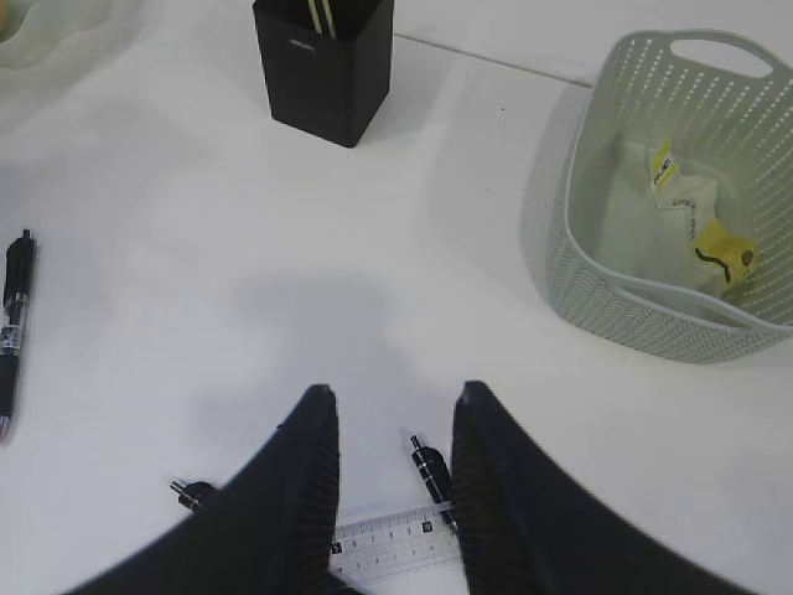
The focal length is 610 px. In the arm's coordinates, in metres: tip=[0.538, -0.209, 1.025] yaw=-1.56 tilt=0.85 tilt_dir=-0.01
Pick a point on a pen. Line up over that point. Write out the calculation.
Pen: pixel (433, 469)
Spot straight below the gripper: (373, 496)
Offset right in the picture ≈ 0.033 m
Offset up in the picture ≈ 0.014 m
Picture right, in the arm's axes = (cos(yaw), sin(yaw)) = (cos(-1.56), sin(-1.56)) = (0.011, -1.000)
Picture up, in the arm's axes = (-sin(yaw), cos(yaw)) = (1.000, 0.011)
Move = offset right · picture right + offset up · picture up = 0.033 · (0.011, -1.000) + 0.014 · (1.000, 0.011) = (0.014, -0.033) m
New position = tip + move = (0.538, -0.209) + (0.014, -0.033) = (0.552, -0.242) m
Distance to move = √(0.014² + (-0.033)²) = 0.036 m
Lined up before moving (within 0.02 m)? 0.036 ≥ 0.02, so no
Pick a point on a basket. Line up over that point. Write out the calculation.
Basket: pixel (558, 248)
Spot straight below the gripper: (373, 496)
Offset right in the picture ≈ 0.107 m
Offset up in the picture ≈ 0.134 m
Picture right, in the arm's axes = (cos(yaw), sin(yaw)) = (cos(-1.56), sin(-1.56)) = (0.011, -1.000)
Picture up, in the arm's axes = (-sin(yaw), cos(yaw)) = (1.000, 0.011)
Move = offset right · picture right + offset up · picture up = 0.107 · (0.011, -1.000) + 0.134 · (1.000, 0.011) = (0.135, -0.106) m
New position = tip + move = (0.538, -0.209) + (0.135, -0.106) = (0.673, -0.315) m
Distance to move = √(0.135² + (-0.106)²) = 0.172 m
Lined up before moving (within 0.02 m)? 0.172 ≥ 0.02, so no
